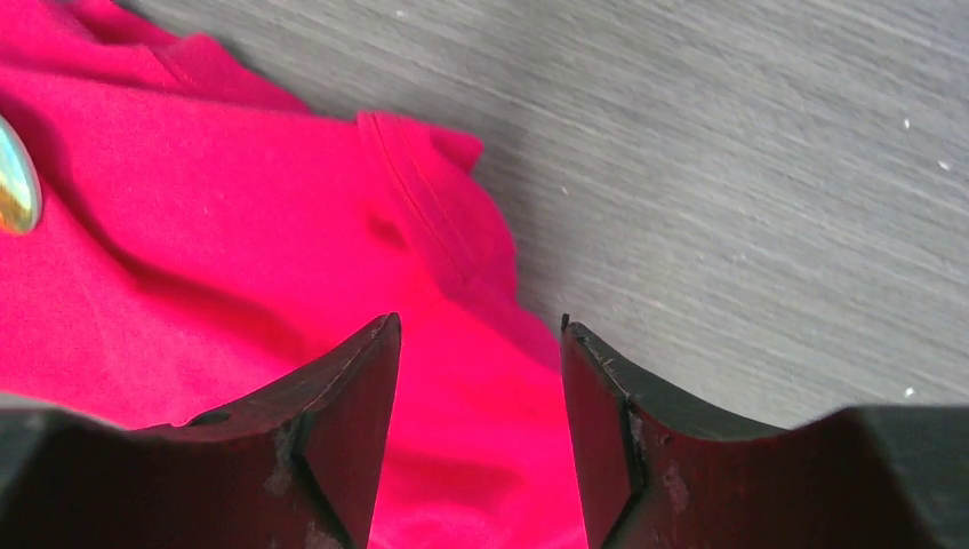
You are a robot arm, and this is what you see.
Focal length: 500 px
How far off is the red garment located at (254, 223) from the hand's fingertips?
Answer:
9.2 centimeters
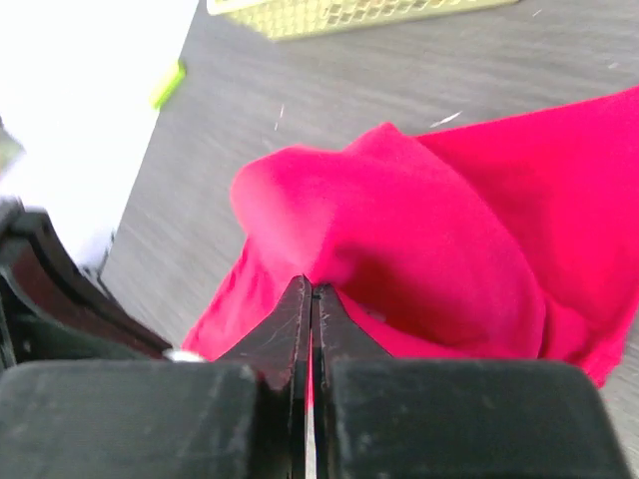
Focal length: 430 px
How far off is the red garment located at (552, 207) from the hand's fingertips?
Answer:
20.9 centimeters
